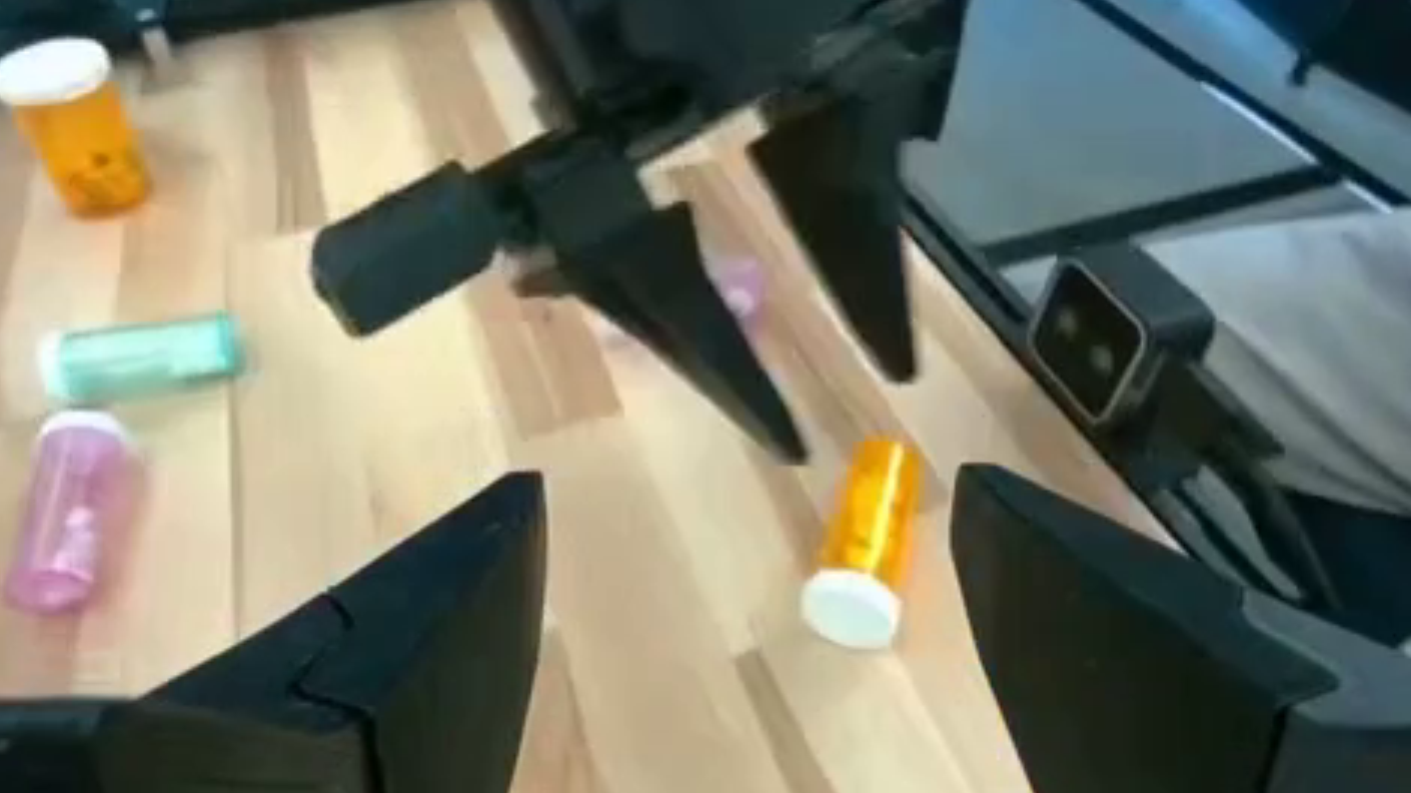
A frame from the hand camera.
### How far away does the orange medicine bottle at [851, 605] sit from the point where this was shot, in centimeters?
About 26.7 cm.

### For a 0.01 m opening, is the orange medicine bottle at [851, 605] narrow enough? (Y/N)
N.

